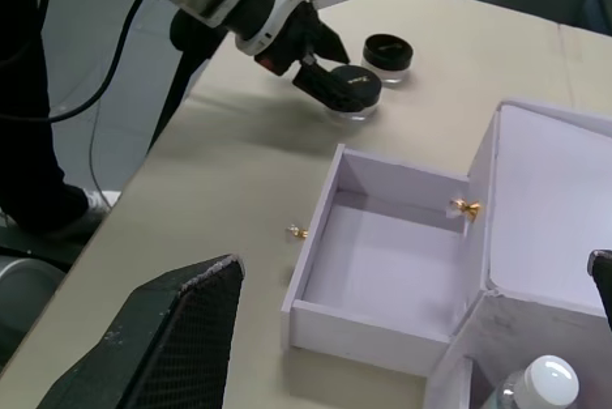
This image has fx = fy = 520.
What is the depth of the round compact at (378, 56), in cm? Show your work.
Real span ≈ 5.0 cm
Endpoints: (362, 52), (410, 64)
Apparent span = √((410 − 362)² + (64 − 52)²) = 49 px
Distance from the camera = focal length × real span ÷ apparent span = 520 × 5.0 ÷ 49 = 53.1 cm
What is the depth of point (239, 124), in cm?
43.9
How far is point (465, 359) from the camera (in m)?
0.273
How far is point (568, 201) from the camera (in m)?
0.268
